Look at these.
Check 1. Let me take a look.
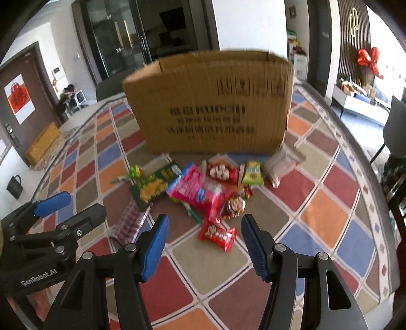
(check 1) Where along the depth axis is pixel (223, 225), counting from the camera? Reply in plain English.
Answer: About 18 cm.
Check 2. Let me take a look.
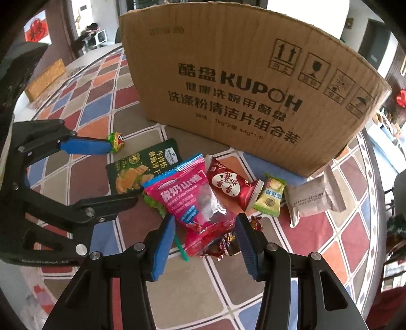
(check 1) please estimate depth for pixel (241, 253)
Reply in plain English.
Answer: It's roughly 16 cm from the lens.
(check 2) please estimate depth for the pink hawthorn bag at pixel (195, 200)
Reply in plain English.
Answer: Looks like 12 cm.
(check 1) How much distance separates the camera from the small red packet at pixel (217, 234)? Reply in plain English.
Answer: Looks like 16 cm.
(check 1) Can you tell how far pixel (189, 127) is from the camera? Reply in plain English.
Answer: Its depth is about 22 cm.
